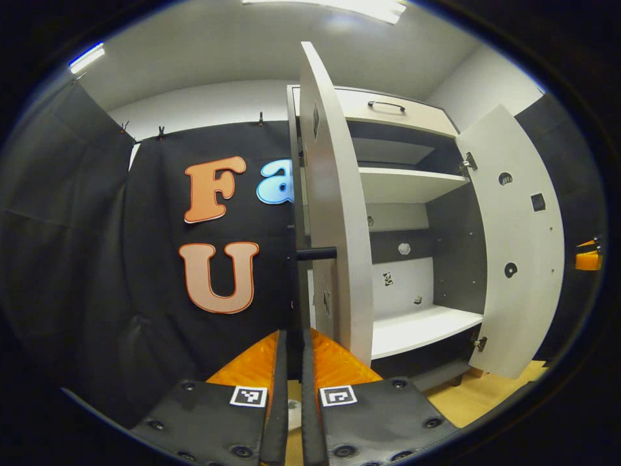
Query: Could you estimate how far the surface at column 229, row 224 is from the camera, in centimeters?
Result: roughly 57cm
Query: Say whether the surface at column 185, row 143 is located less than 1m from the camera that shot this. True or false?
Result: true
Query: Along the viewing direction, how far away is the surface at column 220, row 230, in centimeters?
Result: roughly 57cm
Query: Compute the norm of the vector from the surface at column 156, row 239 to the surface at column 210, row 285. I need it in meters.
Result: roughly 0.26m
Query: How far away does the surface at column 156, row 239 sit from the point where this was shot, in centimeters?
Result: roughly 55cm
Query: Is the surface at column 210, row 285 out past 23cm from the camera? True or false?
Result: true
